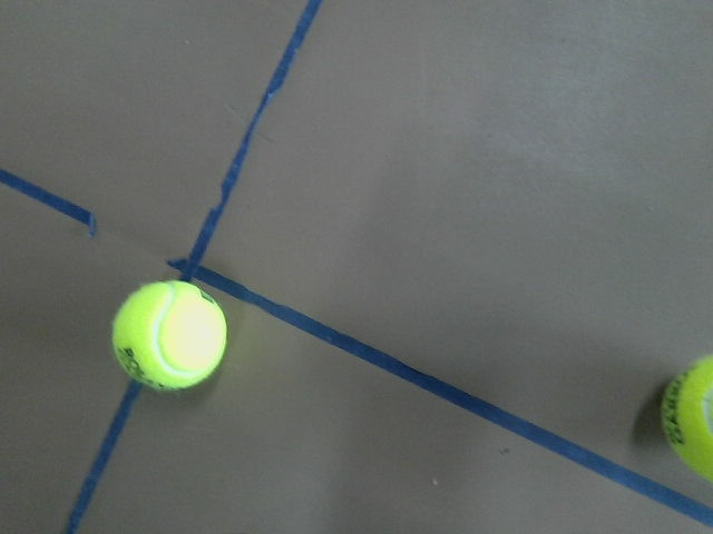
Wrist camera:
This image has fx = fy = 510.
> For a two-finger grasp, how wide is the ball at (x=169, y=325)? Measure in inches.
2.6
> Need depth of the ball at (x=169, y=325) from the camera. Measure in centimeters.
30.5
